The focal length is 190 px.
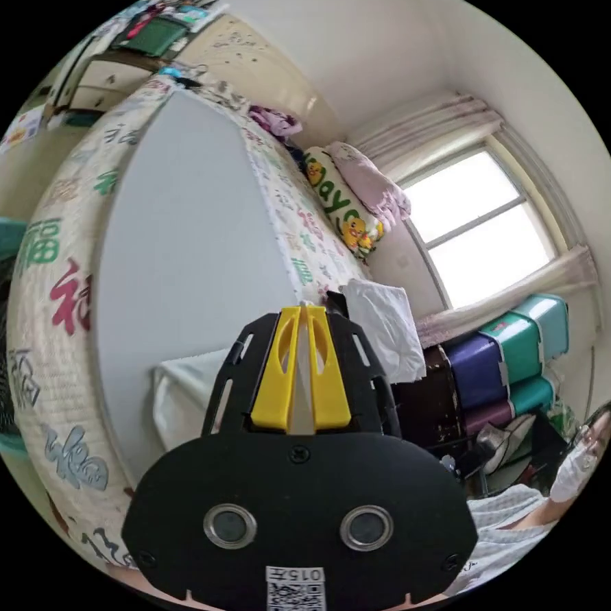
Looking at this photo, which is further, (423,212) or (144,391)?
(423,212)

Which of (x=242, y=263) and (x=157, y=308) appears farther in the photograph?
(x=242, y=263)

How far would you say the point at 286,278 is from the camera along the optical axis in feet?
1.702

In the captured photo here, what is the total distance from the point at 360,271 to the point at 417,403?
0.986 metres

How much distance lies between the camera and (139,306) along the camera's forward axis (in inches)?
7.73

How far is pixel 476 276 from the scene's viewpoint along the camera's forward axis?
1.337m

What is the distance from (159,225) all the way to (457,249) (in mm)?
2097

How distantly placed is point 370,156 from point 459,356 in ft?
6.372

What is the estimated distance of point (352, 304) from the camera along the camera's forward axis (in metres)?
0.597

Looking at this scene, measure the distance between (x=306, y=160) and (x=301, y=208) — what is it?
0.816m

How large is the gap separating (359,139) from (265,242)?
204.1 cm

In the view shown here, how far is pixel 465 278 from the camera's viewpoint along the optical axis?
140.0 centimetres

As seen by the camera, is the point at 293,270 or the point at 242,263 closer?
the point at 242,263

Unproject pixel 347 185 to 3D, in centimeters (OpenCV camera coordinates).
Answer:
(30.3, -86.2, 120.8)

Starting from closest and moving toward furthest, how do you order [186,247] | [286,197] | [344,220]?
[186,247]
[286,197]
[344,220]

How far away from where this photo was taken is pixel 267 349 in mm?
89

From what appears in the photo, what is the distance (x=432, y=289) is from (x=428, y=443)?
1.193 metres

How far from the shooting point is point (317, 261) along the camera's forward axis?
0.769 m

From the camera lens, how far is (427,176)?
1.526 metres

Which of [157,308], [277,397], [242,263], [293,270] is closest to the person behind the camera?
[277,397]

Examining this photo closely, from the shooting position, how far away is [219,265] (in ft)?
1.120

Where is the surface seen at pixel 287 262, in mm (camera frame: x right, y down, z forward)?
(-53, -126, 561)

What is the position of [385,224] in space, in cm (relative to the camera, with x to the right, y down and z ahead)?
(60.3, -61.0, 130.7)
